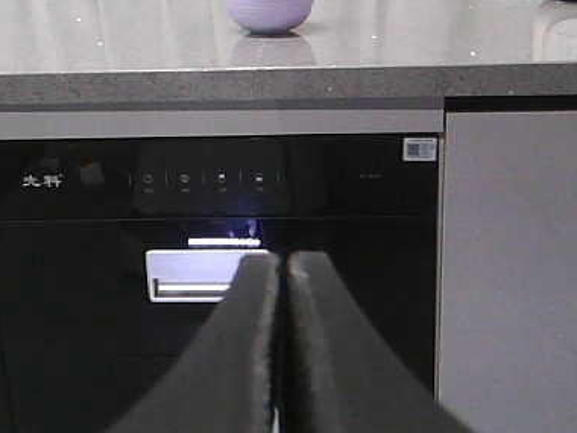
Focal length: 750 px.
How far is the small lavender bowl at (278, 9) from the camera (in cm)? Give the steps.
Real span: about 11.4 cm
Edge pixels: (228, 9), (310, 9)
Span in pixels = 310 - 228 = 82 px
Distance = focal length * real span / span in pixels = 750 * 11.4 / 82 = 104.3 cm
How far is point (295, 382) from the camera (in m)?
0.100
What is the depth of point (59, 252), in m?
0.990
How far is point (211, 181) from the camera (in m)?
0.945
